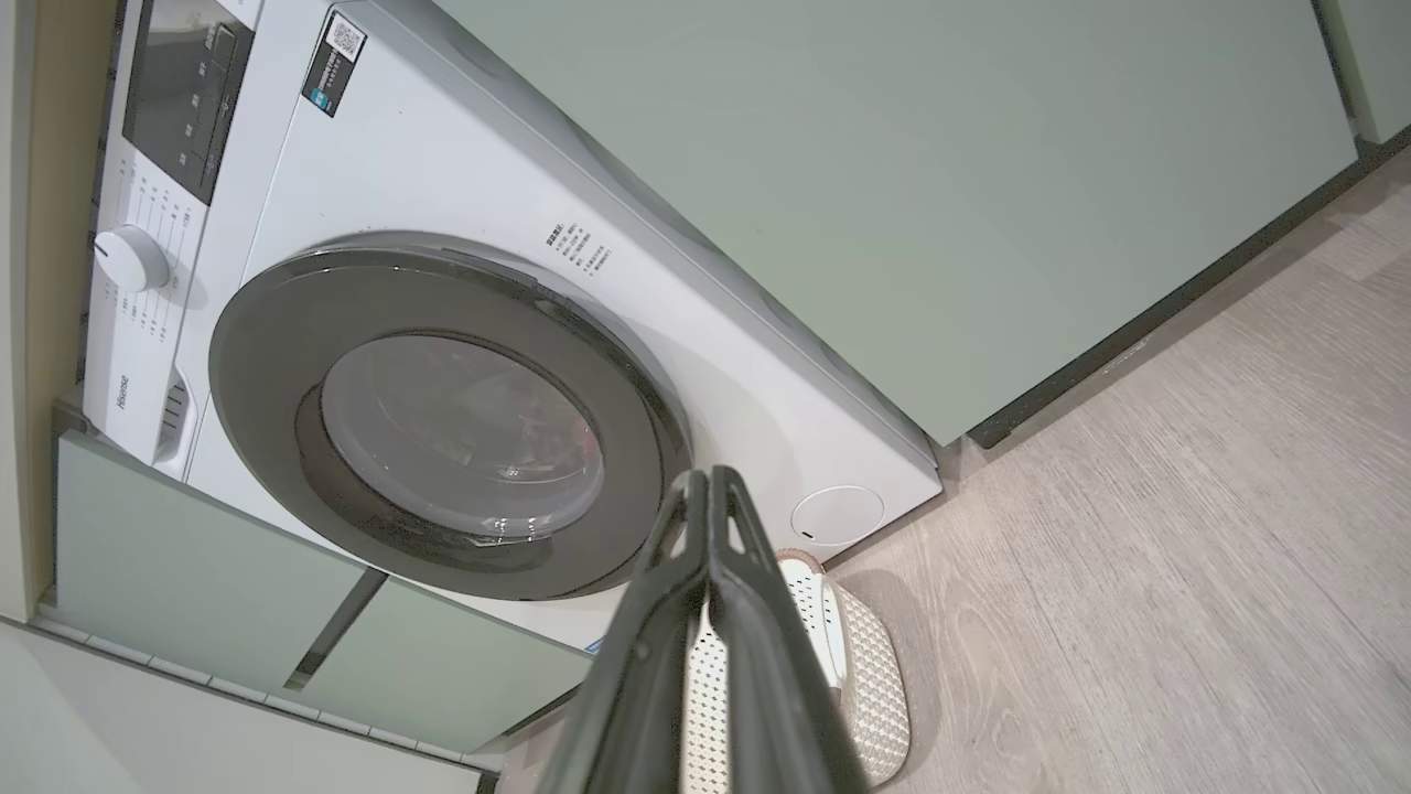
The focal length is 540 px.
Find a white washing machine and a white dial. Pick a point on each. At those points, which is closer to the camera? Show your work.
White washing machine: at (428, 340), depth ≈ 50.5 cm
White dial: at (129, 255), depth ≈ 45.8 cm
Compare the depths: 45.8 < 50.5
Answer: white dial
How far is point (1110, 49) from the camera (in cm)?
36.3
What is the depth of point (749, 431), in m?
0.563
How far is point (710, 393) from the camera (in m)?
0.532
